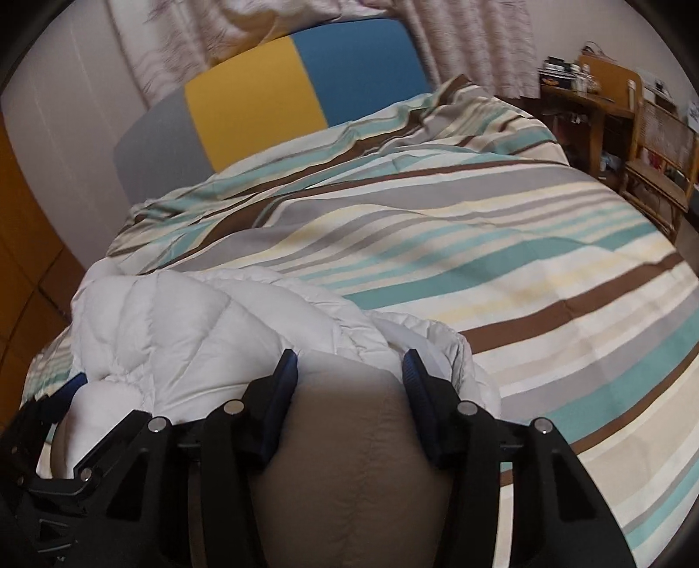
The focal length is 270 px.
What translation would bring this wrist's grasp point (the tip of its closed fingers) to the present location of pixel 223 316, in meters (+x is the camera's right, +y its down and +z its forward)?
(-0.070, -0.023, 0.007)

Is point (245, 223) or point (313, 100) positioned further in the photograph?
point (313, 100)

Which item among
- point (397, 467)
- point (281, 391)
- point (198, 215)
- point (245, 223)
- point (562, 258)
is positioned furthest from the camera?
point (198, 215)

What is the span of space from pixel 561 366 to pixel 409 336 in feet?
0.326

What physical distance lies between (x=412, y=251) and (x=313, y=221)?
10.2cm

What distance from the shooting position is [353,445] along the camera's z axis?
0.273 ft

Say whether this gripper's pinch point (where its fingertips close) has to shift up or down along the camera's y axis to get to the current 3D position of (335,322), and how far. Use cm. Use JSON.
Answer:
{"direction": "up", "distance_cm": 2.0}

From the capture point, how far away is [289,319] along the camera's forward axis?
140 millimetres

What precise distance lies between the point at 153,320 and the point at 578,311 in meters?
0.276

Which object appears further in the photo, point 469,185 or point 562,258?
point 469,185

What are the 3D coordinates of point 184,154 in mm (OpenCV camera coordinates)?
(-540, -454, 681)

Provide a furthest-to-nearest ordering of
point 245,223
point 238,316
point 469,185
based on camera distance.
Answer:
1. point 245,223
2. point 469,185
3. point 238,316

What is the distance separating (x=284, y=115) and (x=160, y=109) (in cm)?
46.3

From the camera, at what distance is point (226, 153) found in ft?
2.329

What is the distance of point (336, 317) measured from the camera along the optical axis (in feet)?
0.482

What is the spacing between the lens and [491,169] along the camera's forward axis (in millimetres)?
264

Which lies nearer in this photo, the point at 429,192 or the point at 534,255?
the point at 534,255

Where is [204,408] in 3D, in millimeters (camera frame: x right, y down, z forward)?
(-68, 55, 106)

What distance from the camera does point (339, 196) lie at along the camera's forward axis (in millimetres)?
267

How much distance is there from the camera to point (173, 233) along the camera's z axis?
1.544ft

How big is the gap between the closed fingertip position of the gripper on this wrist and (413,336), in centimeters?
3.6

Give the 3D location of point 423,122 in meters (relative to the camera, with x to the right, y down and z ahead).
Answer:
(0.199, -0.453, 0.598)

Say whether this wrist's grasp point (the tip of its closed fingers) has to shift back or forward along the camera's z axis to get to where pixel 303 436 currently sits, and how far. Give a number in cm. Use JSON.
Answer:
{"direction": "back", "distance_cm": 4.5}

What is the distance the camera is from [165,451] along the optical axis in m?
0.054

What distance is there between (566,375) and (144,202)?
1095mm

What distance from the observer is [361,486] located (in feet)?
0.230
